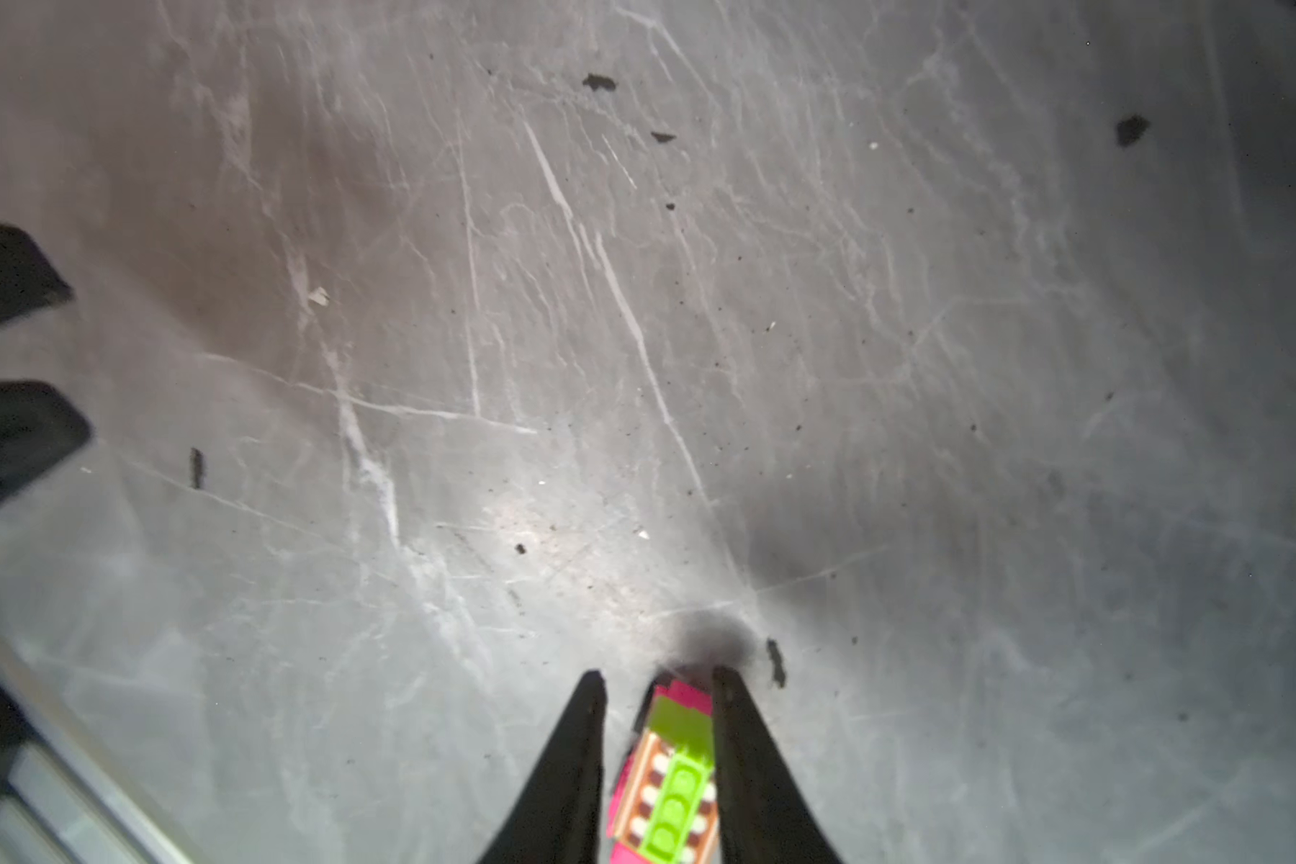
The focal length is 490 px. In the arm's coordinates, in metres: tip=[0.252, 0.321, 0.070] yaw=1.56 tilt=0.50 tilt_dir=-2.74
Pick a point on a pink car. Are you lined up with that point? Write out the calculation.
Pink car: at (672, 778)
Where the gripper would land: (692, 593)
Offset right in the picture ≈ 0.000 m
Offset up in the picture ≈ -0.031 m
Picture right, in the arm's axes = (cos(yaw), sin(yaw)) = (cos(1.56), sin(1.56)) = (0.011, 1.000)
Picture up, in the arm's axes = (-sin(yaw), cos(yaw)) = (-1.000, 0.011)
Move = offset right × picture right + offset up × picture up = 0.000 × (0.011, 1.000) + (-0.031) × (-1.000, 0.011) = (0.031, 0.000) m
New position = tip + move = (0.252, 0.321) + (0.031, 0.000) = (0.283, 0.321) m
Length of the move = √(0.031² + 0.000²) = 0.031 m
Lined up (within 0.02 m)? 0.031 ≥ 0.02, so no
